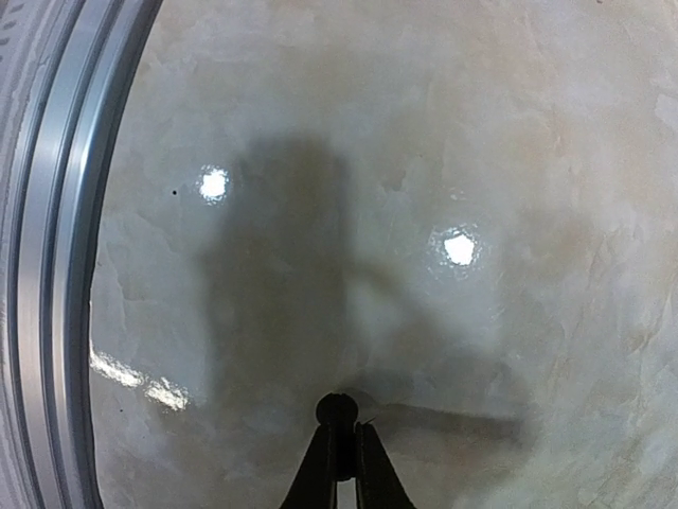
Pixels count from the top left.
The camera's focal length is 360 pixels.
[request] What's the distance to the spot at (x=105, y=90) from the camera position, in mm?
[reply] Roughly 112 mm.
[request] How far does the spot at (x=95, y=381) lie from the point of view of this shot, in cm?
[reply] Close to 12 cm.
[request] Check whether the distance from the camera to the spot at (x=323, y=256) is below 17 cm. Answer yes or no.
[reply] Yes
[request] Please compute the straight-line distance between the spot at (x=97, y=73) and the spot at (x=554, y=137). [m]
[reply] roughly 0.17 m
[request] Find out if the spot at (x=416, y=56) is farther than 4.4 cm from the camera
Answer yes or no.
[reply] Yes
